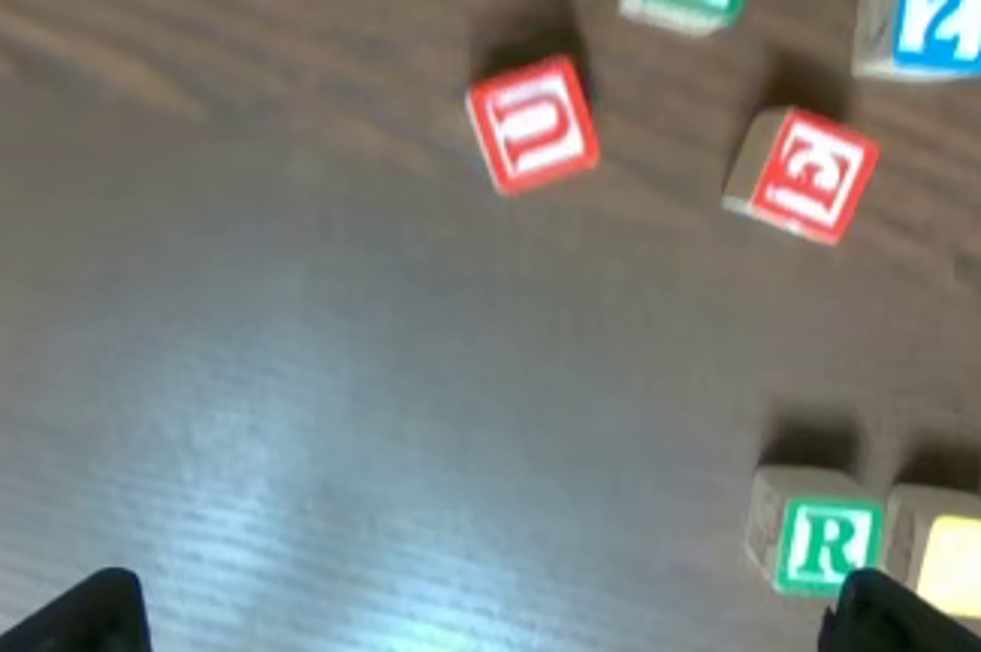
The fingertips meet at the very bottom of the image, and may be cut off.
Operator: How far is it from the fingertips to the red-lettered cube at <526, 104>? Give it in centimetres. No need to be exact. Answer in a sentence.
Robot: From the fingertips, the distance to the red-lettered cube at <526, 104> comes to 20 centimetres.
